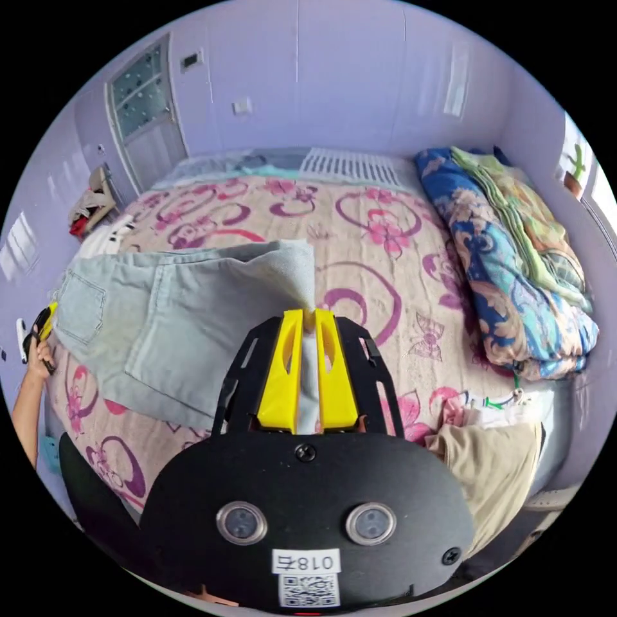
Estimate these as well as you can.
Which one's nearer, pixel (243,231) or pixel (447,377)?
Answer:
Pixel (447,377)
Can you tell if pixel (219,216) is closer to the camera than pixel (226,166)? Write 1 for yes and 0 for no.
Answer:
1
Pixel (321,231) vs pixel (366,412), which is nearer the lens?
Answer:
Pixel (366,412)
Tell me how far it is between pixel (243,231) and pixel (447,377). Round it. Don't use digits.
Answer:
Fifty-four centimetres
In this picture, how far from the camera is pixel (469,313)? Round it. Don't use digits.
Answer:
Thirty-one centimetres
Estimate how far pixel (219,216) lies from pixel (469,313) in the physical scene. Round it. Don't use digits.
Answer:
Sixty-eight centimetres
